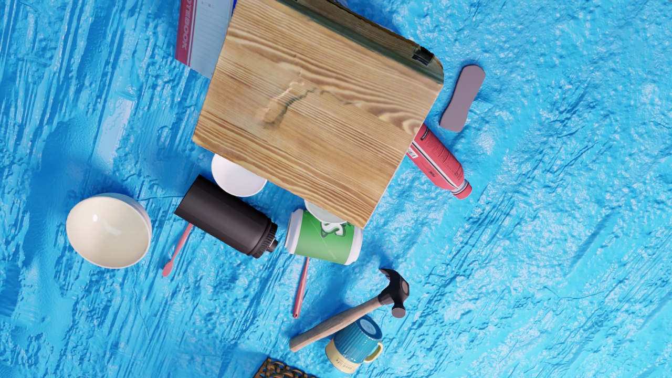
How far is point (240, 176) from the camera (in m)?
0.86
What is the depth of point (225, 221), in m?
0.87
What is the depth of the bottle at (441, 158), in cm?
89.2
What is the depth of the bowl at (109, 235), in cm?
91.5
